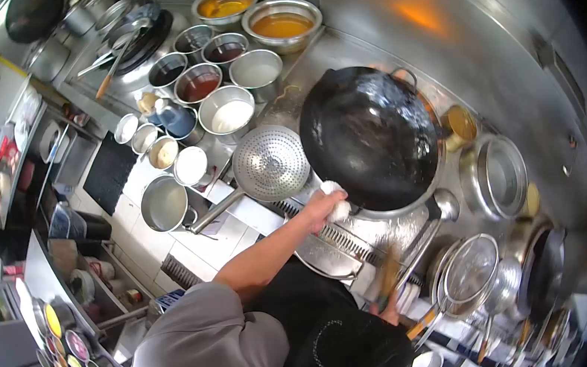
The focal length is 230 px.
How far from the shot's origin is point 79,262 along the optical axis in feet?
2.842

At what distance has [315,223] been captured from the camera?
0.497 metres

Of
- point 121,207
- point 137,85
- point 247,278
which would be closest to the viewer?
point 247,278

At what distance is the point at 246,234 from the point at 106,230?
125.6 centimetres

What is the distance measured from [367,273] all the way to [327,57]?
0.888 metres

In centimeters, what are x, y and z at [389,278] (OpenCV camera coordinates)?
(29.5, 27.6, 60.3)

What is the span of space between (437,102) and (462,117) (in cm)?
17.0

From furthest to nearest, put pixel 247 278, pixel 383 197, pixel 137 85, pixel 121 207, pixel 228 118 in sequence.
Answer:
pixel 121 207
pixel 137 85
pixel 228 118
pixel 383 197
pixel 247 278

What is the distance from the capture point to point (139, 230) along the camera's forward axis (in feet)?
5.028

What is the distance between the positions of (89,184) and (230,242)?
158.6cm

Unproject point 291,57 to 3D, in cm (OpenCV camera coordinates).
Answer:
(0.6, -49.0, 79.8)

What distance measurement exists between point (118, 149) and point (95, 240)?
857mm

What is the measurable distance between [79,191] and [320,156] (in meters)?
2.439

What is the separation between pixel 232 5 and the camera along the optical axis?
807 millimetres

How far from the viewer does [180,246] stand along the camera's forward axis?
149.9 cm

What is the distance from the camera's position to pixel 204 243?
4.875ft

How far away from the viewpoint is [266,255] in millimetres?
430

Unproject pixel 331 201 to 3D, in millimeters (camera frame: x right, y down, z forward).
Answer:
(86, 41, 518)

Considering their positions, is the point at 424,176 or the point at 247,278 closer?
the point at 247,278

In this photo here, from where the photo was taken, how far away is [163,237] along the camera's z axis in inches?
59.11

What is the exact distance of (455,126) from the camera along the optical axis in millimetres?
681

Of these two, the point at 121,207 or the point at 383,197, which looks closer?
the point at 383,197

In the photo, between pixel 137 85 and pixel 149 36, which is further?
pixel 137 85
